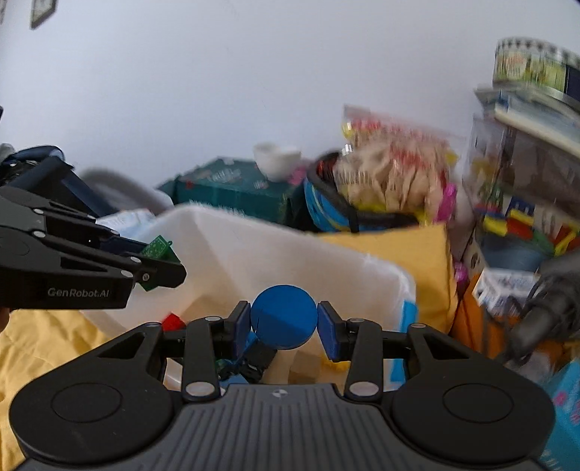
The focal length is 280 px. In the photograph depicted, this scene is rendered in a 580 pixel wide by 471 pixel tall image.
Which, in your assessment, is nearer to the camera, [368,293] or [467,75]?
[368,293]

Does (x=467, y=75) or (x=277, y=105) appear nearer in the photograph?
(x=467, y=75)

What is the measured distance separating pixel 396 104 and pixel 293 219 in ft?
1.129

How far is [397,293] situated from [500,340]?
150 mm

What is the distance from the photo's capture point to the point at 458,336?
0.331 meters

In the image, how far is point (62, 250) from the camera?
10.7 centimetres

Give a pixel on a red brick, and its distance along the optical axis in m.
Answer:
[173, 321], 0.313 m

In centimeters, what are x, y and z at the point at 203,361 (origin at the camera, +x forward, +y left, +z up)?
(6.8, 2.4, -3.4)

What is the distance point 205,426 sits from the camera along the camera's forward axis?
1.62 inches

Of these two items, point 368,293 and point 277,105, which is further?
point 277,105

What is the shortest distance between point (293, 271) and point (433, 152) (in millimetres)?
364

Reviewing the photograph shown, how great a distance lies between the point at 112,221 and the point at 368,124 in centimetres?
52.5

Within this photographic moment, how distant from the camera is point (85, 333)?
281 millimetres

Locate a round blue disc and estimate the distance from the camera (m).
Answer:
(283, 316), 0.127 m

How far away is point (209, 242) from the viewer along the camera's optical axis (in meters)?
0.331

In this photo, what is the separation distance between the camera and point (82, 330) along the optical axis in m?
0.282

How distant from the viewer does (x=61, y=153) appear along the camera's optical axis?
23.34 inches

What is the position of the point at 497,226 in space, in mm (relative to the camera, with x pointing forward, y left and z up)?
(340, -316, 16)

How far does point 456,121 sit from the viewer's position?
50.4 cm
